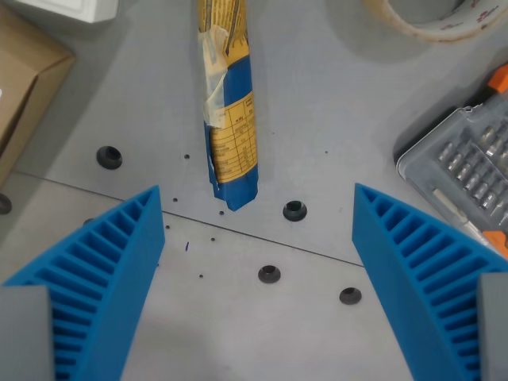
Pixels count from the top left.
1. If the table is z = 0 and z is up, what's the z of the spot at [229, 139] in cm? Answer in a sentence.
It's 3.4 cm up.
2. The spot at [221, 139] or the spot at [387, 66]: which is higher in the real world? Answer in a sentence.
It's the spot at [221, 139].
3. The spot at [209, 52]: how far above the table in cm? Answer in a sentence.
It's 3.5 cm up.
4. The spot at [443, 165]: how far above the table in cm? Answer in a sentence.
Its height is 2.1 cm.
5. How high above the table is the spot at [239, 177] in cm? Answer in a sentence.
It's 3.2 cm up.
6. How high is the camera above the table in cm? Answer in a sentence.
The camera is at 32.0 cm.
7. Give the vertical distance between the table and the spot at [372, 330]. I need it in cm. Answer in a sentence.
Its height is 0.0 cm.
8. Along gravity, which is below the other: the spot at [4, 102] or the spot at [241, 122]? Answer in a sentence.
The spot at [241, 122] is lower.
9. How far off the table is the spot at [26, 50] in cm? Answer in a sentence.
It's 4.5 cm up.
